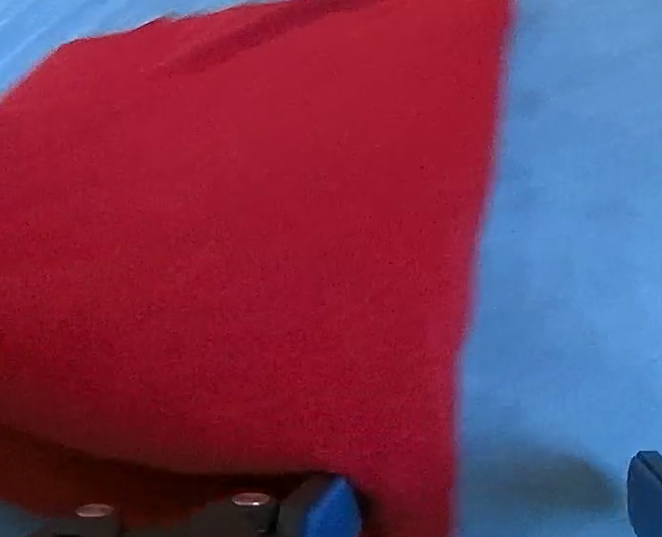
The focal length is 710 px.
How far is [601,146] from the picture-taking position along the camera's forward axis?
0.235 meters

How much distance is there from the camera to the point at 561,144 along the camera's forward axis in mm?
239

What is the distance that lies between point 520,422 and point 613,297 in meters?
0.050

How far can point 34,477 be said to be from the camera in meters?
0.149

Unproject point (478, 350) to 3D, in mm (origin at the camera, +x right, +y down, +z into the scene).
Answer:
(36, 20, 172)

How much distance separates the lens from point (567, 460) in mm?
145

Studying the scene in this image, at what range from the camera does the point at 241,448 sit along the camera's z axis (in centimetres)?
12.1

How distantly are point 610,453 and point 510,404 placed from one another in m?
0.026

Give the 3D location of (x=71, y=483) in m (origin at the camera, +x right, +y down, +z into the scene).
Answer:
(-0.059, 0.045, 0.146)

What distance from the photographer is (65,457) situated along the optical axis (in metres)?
0.150

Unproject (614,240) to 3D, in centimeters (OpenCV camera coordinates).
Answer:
(8.2, -0.9, 19.7)

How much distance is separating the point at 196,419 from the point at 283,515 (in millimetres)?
31

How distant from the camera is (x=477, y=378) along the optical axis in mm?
166

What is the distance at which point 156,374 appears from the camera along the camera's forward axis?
0.421ft

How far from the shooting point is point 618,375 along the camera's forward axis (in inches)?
6.28
